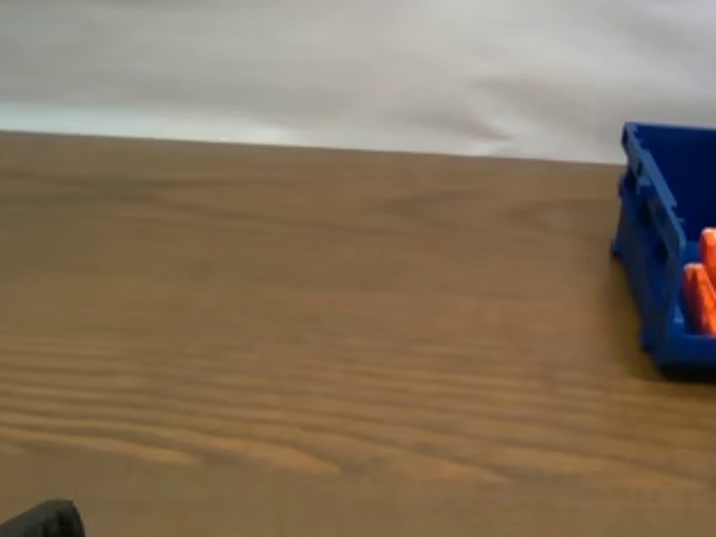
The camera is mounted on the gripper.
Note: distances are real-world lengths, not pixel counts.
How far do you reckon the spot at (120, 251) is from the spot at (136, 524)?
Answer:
221 millimeters
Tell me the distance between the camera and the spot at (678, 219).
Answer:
359 millimeters
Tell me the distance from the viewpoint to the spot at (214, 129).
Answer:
642 millimeters
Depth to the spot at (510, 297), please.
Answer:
440 millimeters
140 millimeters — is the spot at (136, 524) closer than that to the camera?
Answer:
No
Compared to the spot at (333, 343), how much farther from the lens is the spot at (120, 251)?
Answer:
81 millimeters
